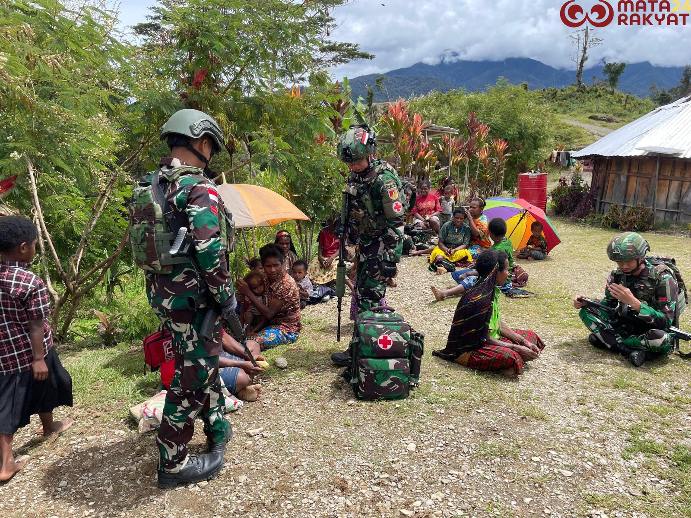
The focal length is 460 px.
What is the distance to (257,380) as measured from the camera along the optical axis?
15.0 feet

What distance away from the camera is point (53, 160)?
431 cm

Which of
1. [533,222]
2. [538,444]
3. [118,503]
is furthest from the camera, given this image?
[533,222]

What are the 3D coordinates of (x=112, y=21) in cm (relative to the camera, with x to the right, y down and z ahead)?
(-253, -259, 504)

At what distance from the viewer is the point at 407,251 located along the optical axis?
1048 cm

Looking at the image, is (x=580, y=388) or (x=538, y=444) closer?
(x=538, y=444)

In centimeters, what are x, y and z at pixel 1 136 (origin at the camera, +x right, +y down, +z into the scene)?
(-323, -115, 433)

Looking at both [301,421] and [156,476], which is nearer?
[156,476]

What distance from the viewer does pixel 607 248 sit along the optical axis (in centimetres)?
475

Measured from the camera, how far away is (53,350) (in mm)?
3465

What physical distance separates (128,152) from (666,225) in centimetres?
1478

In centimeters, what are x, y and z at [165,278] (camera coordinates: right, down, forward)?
(-109, 12, 279)

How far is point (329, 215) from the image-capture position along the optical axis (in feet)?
25.1

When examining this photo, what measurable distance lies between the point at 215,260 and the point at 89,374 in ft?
9.31

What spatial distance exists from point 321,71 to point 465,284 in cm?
388

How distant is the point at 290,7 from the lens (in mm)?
5605

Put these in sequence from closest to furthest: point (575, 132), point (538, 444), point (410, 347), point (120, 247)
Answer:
point (538, 444) < point (410, 347) < point (120, 247) < point (575, 132)

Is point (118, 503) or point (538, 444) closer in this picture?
point (118, 503)

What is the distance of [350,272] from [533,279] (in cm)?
347

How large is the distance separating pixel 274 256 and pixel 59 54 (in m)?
2.86

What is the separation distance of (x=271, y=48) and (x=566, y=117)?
1683 inches

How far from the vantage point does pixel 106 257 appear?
19.0 feet

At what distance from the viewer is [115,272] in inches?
242
